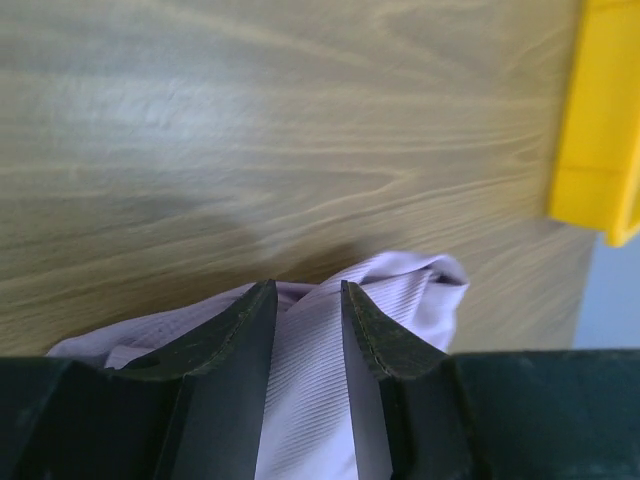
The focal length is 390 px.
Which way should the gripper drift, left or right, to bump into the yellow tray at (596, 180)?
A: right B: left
A

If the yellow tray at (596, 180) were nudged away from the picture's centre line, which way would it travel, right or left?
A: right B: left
A

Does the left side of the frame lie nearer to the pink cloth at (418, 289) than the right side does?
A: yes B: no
B

